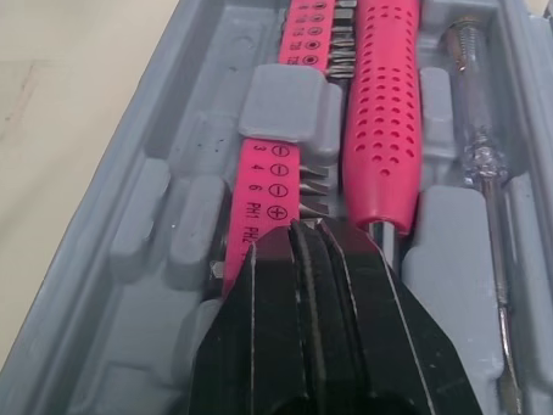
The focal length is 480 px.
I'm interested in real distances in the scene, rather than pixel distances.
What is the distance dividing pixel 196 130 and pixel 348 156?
0.05 m

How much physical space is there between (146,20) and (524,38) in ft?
0.45

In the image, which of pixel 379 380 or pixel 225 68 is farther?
pixel 225 68

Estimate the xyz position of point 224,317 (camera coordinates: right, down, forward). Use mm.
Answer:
(-7, 16, 70)

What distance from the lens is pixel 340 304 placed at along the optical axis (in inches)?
2.65

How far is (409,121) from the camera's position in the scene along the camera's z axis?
0.437 ft

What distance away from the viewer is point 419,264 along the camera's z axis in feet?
0.37

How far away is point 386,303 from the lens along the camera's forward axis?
6.8cm

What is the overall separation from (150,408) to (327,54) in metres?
0.11

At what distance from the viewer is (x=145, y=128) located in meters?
0.13

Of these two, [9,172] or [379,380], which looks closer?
[379,380]

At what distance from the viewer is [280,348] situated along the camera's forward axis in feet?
0.20

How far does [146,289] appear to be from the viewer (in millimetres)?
115

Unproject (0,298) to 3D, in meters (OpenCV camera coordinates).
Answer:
(-0.067, 0.022, 0.117)

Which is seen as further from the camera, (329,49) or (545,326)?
(329,49)

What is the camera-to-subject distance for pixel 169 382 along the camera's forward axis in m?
0.10

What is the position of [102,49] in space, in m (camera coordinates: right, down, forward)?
(-0.064, -0.058, 0.174)

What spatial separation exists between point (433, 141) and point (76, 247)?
9.9 cm

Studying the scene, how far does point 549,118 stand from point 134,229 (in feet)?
0.39

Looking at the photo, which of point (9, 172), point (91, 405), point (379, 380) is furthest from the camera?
point (9, 172)

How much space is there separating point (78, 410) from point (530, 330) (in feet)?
0.31

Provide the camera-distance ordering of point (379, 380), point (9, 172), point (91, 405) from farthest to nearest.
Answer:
point (9, 172) → point (91, 405) → point (379, 380)

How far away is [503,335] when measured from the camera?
0.333 feet
